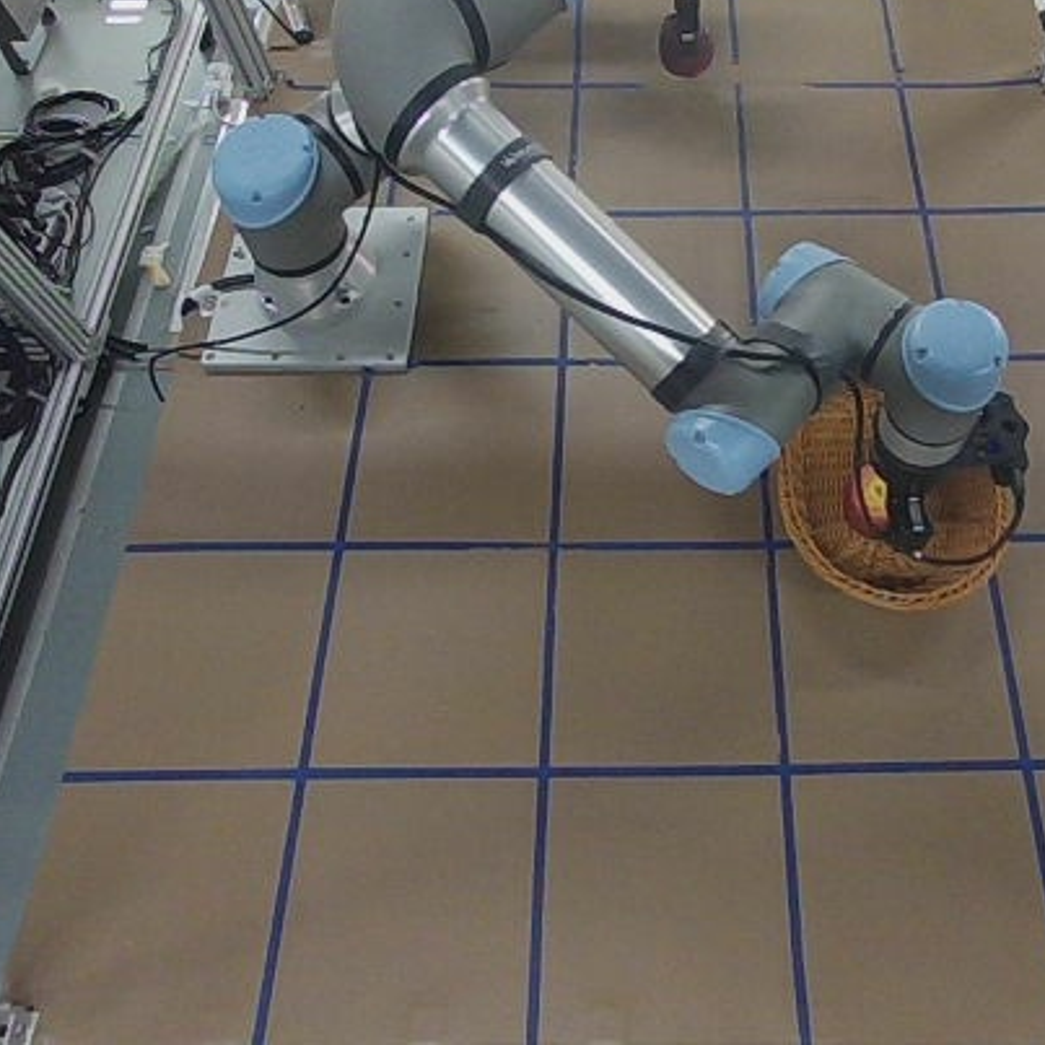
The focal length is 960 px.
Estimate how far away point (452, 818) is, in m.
0.928
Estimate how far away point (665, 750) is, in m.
0.957
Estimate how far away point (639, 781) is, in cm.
94.3
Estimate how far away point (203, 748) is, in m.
0.958
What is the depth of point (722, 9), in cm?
150.7
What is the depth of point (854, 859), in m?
0.906
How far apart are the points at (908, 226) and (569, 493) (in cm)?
59.0
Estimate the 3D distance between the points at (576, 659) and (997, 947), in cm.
47.2
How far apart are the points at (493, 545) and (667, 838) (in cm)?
35.6
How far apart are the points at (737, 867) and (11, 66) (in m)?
2.582
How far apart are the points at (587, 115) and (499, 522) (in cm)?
64.2
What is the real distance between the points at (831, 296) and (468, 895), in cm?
64.2
